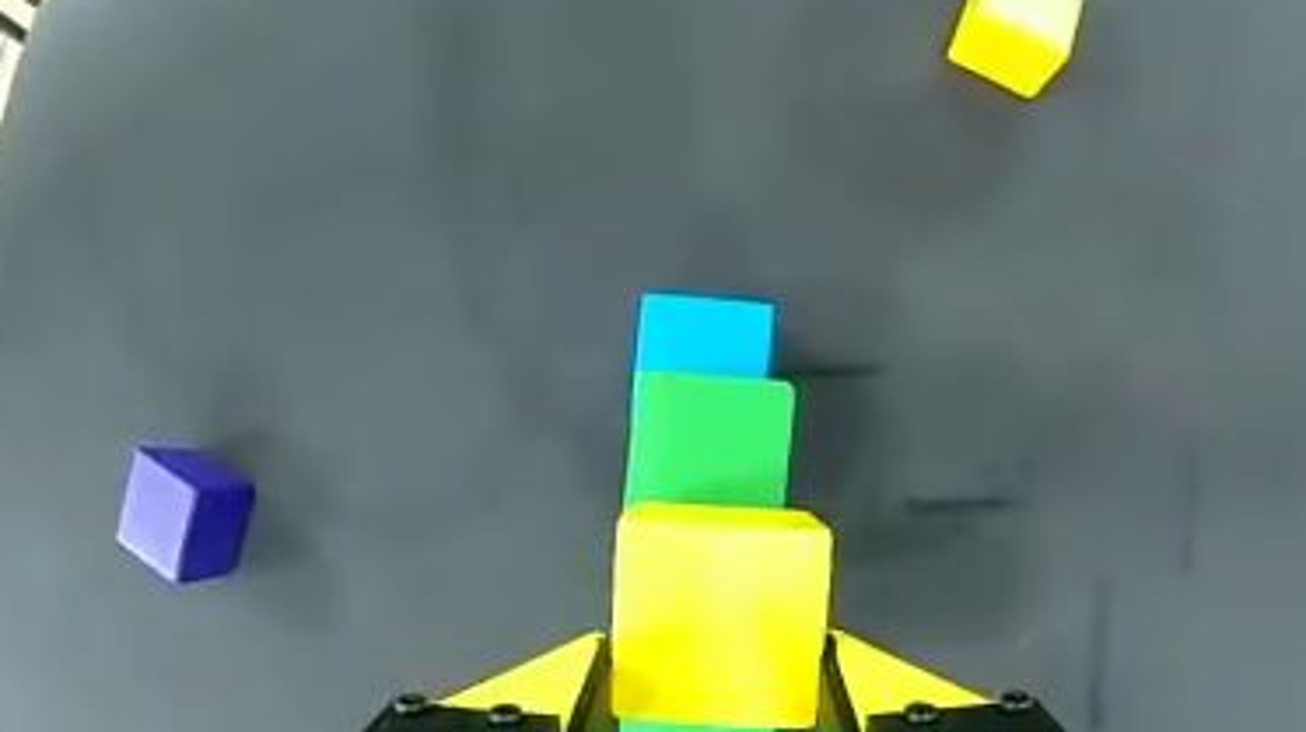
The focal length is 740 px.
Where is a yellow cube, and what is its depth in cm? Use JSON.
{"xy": [1024, 5], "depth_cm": 17.9}
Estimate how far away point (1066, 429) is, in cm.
19.5
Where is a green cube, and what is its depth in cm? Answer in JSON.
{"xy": [712, 436], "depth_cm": 13.4}
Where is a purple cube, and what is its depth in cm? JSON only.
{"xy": [183, 520], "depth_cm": 15.8}
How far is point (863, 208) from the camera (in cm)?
20.1
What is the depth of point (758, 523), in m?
0.099
